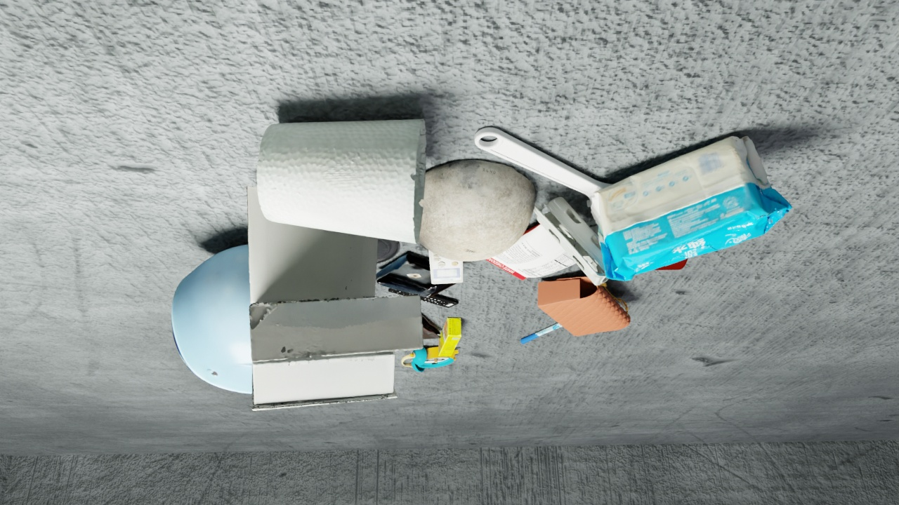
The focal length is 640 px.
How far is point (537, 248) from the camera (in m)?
0.946
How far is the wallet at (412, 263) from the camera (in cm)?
105.5
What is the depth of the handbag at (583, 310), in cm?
113.8
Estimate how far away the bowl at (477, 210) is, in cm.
83.1
